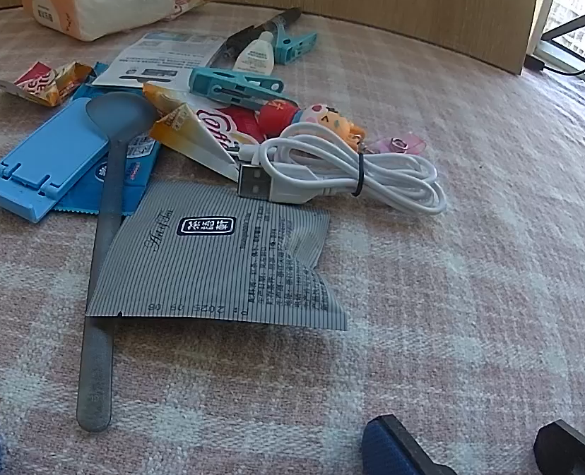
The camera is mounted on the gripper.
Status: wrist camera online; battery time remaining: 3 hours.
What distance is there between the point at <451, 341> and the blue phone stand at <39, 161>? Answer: Around 7.4 inches.
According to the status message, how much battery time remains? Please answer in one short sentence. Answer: The remaining battery time is 3 hours.
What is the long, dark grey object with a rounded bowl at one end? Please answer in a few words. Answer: A grey spoon
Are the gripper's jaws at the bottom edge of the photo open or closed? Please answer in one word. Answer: Open
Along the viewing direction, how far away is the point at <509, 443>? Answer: Looks like 5.2 inches.
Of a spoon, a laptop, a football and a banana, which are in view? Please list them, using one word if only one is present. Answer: Spoon
